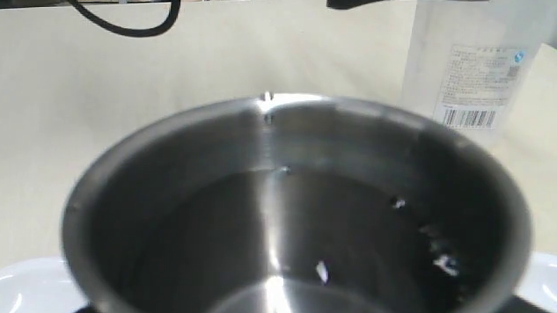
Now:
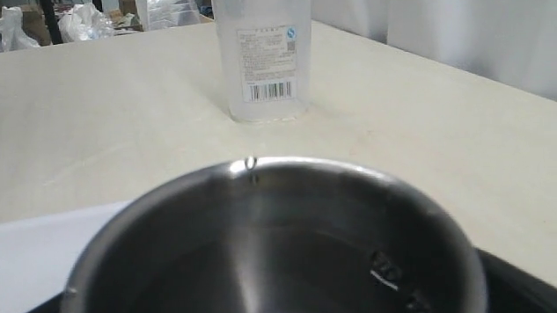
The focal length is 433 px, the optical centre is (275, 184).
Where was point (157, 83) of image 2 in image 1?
[311, 72]
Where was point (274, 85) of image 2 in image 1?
[474, 113]
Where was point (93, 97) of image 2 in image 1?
[246, 79]
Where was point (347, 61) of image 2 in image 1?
[530, 77]
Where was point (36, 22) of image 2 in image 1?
out of view
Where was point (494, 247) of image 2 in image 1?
out of view
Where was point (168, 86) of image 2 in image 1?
[324, 78]
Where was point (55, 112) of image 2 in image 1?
[210, 94]
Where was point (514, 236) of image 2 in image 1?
out of view
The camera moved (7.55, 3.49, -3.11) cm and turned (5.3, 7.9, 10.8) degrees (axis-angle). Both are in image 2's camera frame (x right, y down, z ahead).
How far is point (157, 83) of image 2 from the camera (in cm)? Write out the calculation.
Same point in image 1: (311, 72)
Lens distortion: small
Corrected for the turn = (311, 72) rotated by (-5.3, -7.9, -10.8) degrees = (234, 114)
Parallax in x = 234 - 157 = 77 px
Pixels from centre = 234 - 275 = -41 px
Depth = (focal length × move right - pixels from centre × move ahead) / parallax = (433 × 7.55 - (-41) × (-3.11)) / 77 = (3269.15 - 127.51) / 77 = 3141.64 / 77 = 40.8 cm
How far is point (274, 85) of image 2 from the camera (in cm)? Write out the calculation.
Same point in image 1: (474, 113)
Lens distortion: small
Corrected for the turn = (474, 113) rotated by (-5.3, -7.9, -10.8) degrees = (392, 128)
Parallax in x = 392 - 274 = 118 px
Pixels from centre = 392 - 275 = 117 px
Depth = (focal length × move right - pixels from centre × move ahead) / parallax = (433 × 7.55 - 117 × (-3.11)) / 118 = (3269.15 - (-363.87)) / 118 = 3633.02 / 118 = 30.8 cm
